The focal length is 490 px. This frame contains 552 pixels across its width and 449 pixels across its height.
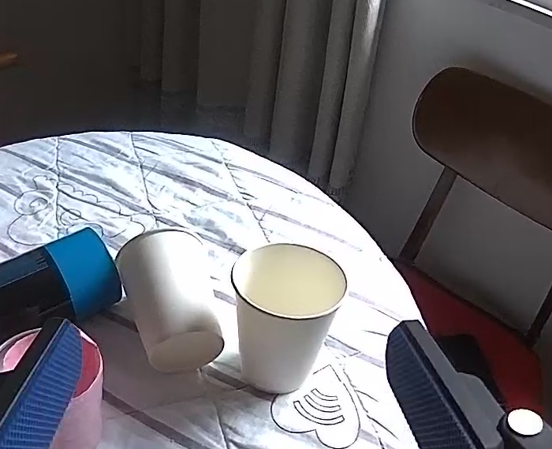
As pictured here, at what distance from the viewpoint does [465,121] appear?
2.461ft

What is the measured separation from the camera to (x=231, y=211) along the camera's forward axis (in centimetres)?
48.3

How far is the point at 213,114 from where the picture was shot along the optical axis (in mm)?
1219

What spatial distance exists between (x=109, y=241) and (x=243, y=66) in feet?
2.590

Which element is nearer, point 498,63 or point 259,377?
point 259,377

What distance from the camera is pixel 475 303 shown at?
2.994 feet

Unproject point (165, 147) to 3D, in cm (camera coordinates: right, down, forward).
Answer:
(-13.1, -9.2, 56.7)

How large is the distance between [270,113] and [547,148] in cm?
60.7

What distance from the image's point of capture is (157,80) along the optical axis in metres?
1.319

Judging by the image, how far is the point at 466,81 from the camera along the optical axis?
73.6 cm

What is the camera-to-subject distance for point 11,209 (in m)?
0.436

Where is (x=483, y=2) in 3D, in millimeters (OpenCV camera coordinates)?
(368, -376, 729)

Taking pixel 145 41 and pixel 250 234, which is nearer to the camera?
pixel 250 234

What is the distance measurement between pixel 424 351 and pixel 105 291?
27.9cm

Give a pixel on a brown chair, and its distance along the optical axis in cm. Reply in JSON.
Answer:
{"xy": [533, 159], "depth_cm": 69.0}

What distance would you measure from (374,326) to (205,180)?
24.5 cm

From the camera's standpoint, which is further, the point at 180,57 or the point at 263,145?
the point at 180,57

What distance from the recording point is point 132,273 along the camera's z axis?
12.80 inches
